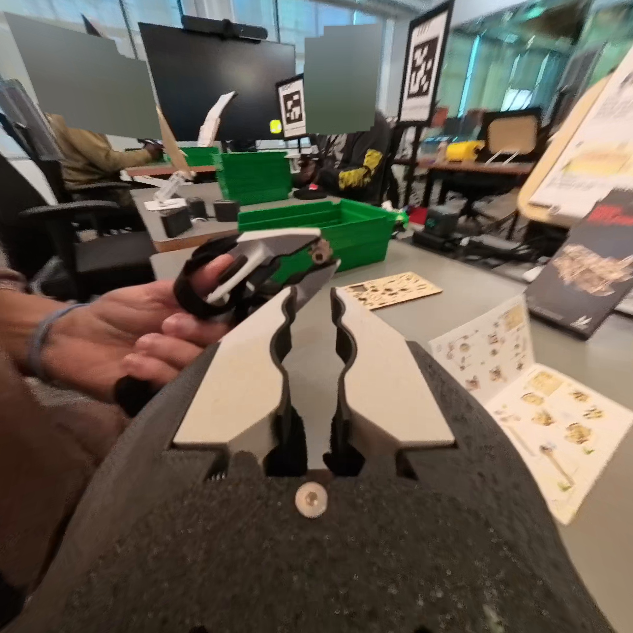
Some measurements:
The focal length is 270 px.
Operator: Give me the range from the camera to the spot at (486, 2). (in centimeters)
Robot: The camera is 394.6 centimeters from the spot at (486, 2).
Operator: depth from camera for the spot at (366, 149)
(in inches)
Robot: Estimated at 48.5 inches.
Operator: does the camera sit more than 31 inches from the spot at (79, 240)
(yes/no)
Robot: Yes
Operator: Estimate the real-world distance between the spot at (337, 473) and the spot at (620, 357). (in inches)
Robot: Close to 15.3 inches.
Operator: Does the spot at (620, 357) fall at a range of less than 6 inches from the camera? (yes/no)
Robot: No
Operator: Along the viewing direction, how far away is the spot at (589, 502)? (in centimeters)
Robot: 20.2 centimeters from the camera.
